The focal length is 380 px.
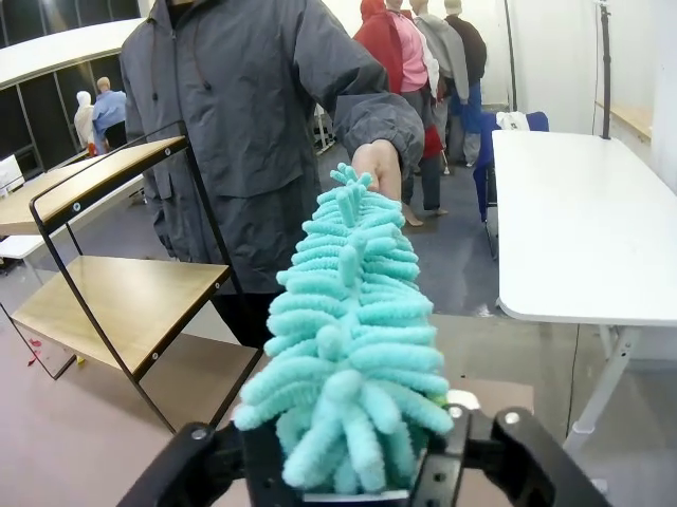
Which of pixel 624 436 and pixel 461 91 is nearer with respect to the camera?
pixel 624 436

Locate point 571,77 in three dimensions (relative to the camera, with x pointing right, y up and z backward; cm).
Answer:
(200.0, 160.7, -255.4)

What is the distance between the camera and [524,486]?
82 mm

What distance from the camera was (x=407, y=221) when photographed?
2.537m

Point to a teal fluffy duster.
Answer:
(354, 338)

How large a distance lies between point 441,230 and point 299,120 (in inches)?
74.68

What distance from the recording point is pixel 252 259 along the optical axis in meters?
0.736

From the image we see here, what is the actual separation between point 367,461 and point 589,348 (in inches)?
67.86

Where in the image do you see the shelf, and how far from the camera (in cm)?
[117,297], 47.6 cm

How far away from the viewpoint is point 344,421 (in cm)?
8.3

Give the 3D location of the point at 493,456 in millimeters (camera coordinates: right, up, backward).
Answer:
(43, -54, -91)

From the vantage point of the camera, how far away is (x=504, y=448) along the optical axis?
0.090 metres

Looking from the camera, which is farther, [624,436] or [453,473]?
[624,436]

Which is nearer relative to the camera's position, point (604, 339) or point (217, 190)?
point (217, 190)

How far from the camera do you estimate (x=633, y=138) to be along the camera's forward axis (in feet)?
4.800

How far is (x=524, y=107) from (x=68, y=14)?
595.7 cm

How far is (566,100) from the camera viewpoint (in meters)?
2.688

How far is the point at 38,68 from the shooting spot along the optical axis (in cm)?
353.2

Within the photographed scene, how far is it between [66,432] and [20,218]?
38.8 cm
